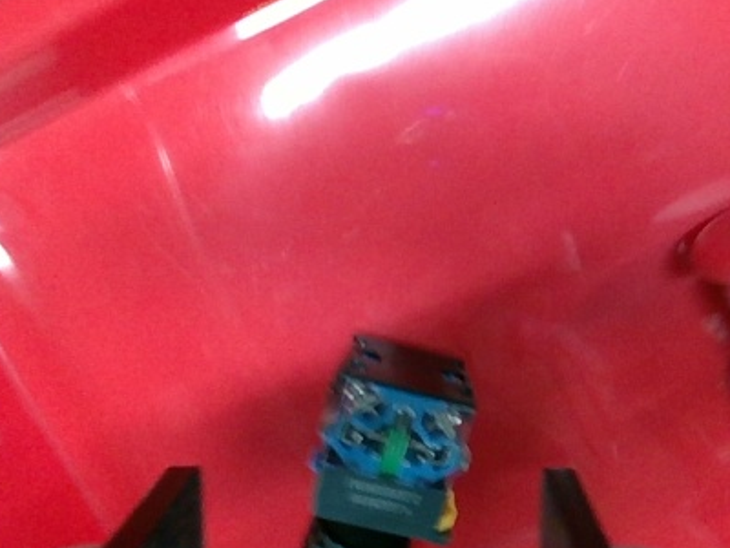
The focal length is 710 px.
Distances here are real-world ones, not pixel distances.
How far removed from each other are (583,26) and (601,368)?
0.298 feet

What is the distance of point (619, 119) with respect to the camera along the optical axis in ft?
0.57

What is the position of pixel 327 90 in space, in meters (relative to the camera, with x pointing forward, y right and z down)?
(0.181, -0.010, -0.048)

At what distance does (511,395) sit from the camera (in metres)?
0.20

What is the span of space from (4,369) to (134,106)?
8.5cm

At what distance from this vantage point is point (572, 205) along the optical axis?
18.2 cm

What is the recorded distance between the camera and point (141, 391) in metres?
0.21

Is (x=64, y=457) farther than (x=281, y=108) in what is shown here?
Yes

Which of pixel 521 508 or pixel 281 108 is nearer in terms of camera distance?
pixel 281 108

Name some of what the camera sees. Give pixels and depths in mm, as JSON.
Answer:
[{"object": "red tray", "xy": [44, 147], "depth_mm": 194}, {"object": "red button", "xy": [385, 483], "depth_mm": 165}]

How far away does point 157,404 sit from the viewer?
209 mm

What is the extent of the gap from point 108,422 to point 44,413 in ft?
0.06

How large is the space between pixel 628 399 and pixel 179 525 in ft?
0.39

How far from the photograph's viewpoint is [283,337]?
0.20m

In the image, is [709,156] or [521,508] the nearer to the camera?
[709,156]

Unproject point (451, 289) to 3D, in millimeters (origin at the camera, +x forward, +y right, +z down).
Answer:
(191, 24, 4)

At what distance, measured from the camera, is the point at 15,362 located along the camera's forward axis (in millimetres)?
210

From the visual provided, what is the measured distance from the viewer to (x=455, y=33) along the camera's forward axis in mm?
174
